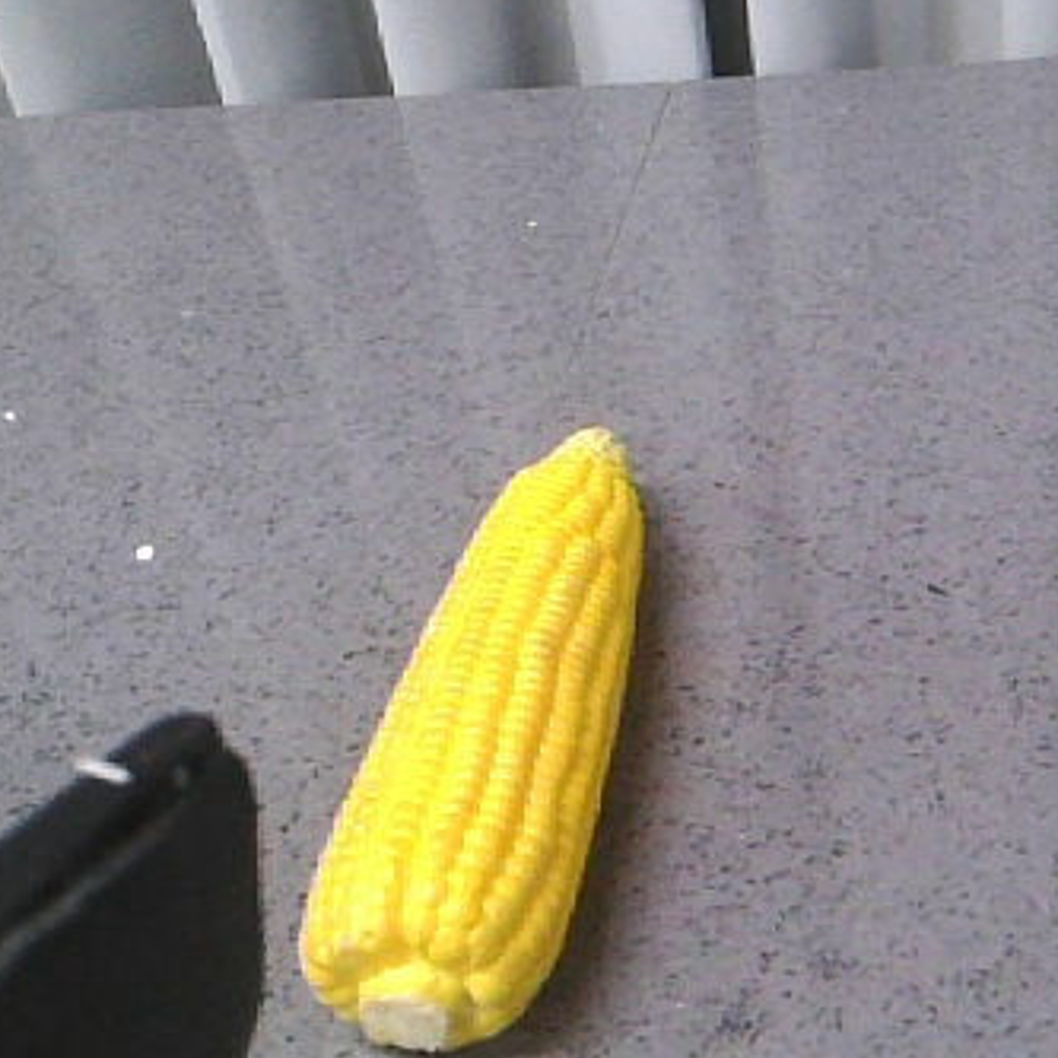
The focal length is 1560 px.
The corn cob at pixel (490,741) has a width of 5.0 centimeters.
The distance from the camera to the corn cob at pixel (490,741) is 32.1 centimeters.
